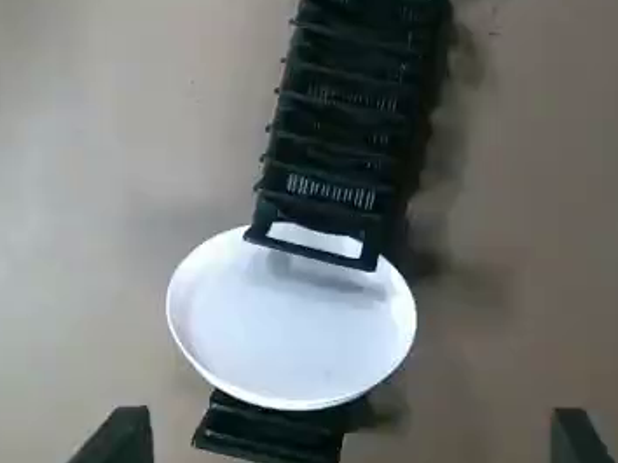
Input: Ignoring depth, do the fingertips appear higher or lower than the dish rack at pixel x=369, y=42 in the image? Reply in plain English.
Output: In the image, the fingertips appear lower than the dish rack at pixel x=369, y=42.
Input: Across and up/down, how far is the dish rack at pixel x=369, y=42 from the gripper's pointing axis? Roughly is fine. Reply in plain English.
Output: Move the gripper 1 cm left and 12 cm up.
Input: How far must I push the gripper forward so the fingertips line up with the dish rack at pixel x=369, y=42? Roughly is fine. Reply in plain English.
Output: Around 40 cm to go.
